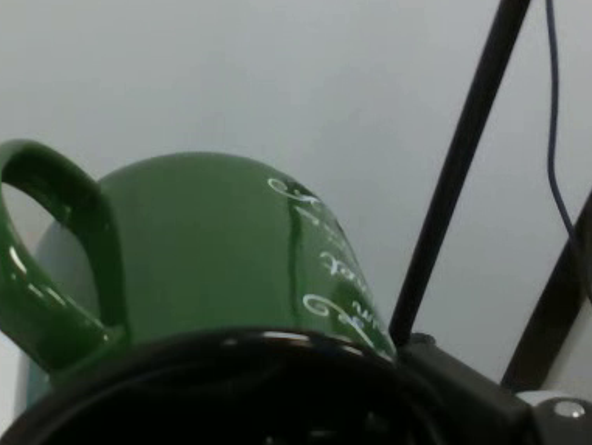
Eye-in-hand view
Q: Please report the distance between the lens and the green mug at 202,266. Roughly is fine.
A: 16 centimeters
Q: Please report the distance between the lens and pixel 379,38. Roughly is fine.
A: 93 centimeters
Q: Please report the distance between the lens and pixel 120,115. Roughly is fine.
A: 102 centimeters
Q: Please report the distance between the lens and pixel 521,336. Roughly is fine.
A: 109 centimeters
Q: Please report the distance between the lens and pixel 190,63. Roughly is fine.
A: 97 centimeters
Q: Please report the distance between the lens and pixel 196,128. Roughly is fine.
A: 101 centimeters
